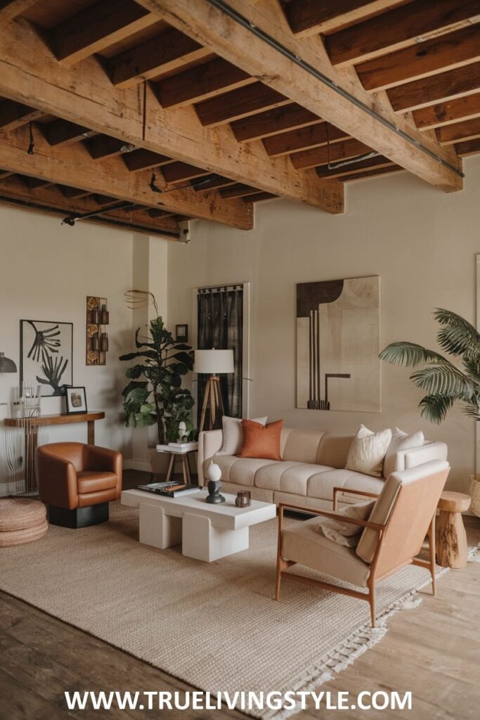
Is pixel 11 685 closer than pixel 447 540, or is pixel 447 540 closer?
pixel 11 685

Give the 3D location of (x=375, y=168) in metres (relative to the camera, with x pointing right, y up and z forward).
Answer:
(1.31, 1.85, 5.73)

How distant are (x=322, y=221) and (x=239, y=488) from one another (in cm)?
297

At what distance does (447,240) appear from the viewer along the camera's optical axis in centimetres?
555

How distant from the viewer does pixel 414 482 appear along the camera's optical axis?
10.5ft

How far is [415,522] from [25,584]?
2.44 meters

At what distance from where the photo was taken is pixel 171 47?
341 cm

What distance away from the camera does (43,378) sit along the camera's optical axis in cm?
684

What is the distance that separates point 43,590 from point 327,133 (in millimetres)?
3954

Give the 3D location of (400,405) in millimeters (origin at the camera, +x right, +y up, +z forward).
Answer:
(1572, -443, 5781)

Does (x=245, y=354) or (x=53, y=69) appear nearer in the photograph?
(x=53, y=69)

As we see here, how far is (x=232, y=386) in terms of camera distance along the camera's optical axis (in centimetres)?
714

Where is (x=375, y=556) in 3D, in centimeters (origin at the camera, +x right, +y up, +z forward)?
(71, -103, 311)

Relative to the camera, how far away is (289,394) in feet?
21.9

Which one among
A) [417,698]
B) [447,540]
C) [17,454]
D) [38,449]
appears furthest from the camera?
[17,454]

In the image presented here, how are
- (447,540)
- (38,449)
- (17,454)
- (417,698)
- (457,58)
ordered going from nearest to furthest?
1. (417,698)
2. (457,58)
3. (447,540)
4. (38,449)
5. (17,454)

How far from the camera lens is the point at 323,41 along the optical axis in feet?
11.3

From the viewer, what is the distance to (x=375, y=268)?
601 centimetres

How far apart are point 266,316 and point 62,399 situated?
262 cm

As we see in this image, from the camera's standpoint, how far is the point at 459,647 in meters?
2.96

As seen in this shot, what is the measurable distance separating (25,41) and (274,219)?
152 inches

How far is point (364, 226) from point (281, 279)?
1.14 m

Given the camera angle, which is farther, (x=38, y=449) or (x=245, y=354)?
(x=245, y=354)
